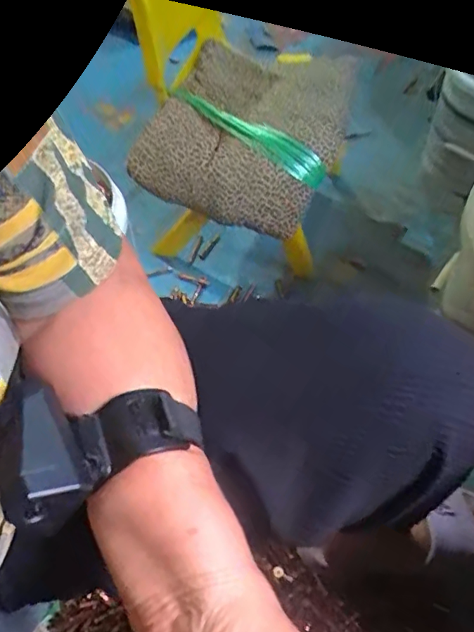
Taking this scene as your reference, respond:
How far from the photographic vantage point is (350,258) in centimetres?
94.8

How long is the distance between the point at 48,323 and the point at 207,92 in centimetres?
65.0

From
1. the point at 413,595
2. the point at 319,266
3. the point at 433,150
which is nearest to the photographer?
the point at 413,595

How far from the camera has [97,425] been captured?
0.250 metres

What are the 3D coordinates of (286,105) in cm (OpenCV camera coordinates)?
(7.5, -31.6, 75.5)

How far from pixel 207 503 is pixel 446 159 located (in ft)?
2.926

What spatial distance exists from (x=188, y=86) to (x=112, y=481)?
29.46 inches

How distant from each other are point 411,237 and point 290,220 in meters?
0.314

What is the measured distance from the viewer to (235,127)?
741 mm

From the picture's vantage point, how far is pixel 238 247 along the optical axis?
2.972 feet

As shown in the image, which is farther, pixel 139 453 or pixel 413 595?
pixel 413 595

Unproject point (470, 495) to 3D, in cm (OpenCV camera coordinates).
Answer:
(28.0, 21.5, 60.1)

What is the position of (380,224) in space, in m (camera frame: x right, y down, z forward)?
(0.296, -0.187, 1.030)

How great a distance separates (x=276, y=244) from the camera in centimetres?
85.6

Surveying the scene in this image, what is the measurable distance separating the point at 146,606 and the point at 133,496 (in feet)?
0.150

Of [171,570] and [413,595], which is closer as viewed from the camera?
[171,570]

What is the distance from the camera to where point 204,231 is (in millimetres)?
954

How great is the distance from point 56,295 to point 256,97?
625 mm

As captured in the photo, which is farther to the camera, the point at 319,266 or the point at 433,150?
the point at 433,150

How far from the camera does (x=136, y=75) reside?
2.271 feet

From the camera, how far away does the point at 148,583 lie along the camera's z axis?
0.219m

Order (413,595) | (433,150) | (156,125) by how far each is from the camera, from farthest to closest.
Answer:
(433,150) → (156,125) → (413,595)

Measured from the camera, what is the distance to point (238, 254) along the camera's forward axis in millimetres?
910
